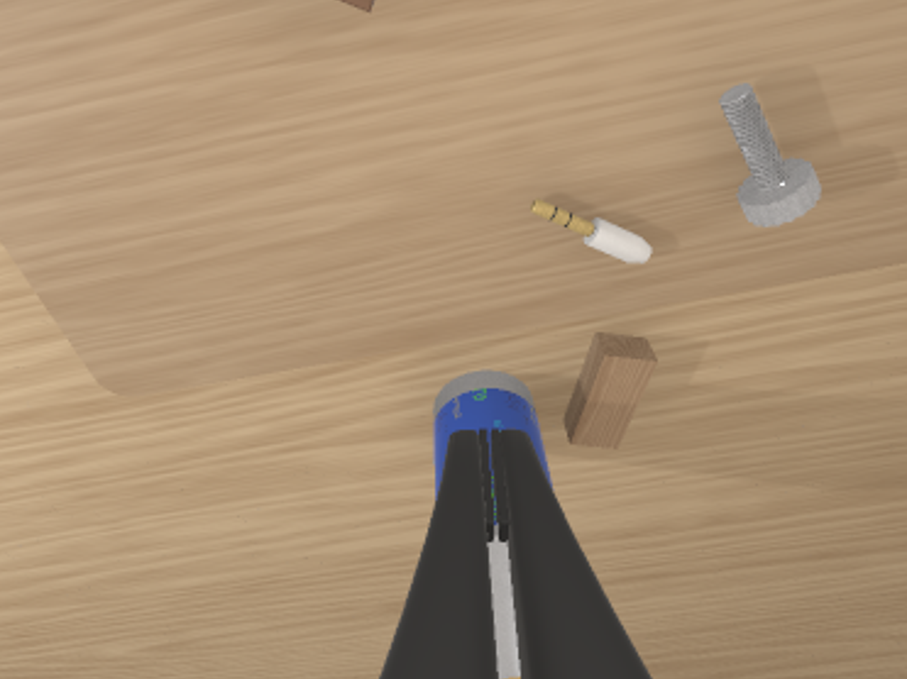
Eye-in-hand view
### how much further forward from the fingertips to the surface at (348, 137)
[a] 53.5 centimeters
[b] 94.4 centimeters
[c] 30.3 centimeters
[d] 17.2 centimeters
[d] 17.2 centimeters

### how much further forward from the fingertips to the block at (609, 389)
[a] 74.0 centimeters
[b] 15.9 centimeters
[c] 44.4 centimeters
[d] 26.6 centimeters
[b] 15.9 centimeters

### how much further forward from the fingertips to the plug at (597, 233)
[a] 16.3 centimeters
[b] 8.2 centimeters
[a] 16.3 centimeters

### how much further forward from the fingertips to the bolt at (771, 179)
[a] 34.3 centimeters
[b] 15.7 centimeters
[c] 7.2 centimeters
[d] 74.8 centimeters
[b] 15.7 centimeters

### how much further forward from the fingertips to the surface at (707, 453)
[a] 18.3 centimeters
[b] 9.8 centimeters
[a] 18.3 centimeters

### Should the end effector go left or right so it's aligned with the plug at (597, 233)?
[a] right
[b] left
[a] right

### does the gripper's pointing line pass within 5 centimeters of the bolt at (771, 179)
[a] Yes
[b] No
[b] No

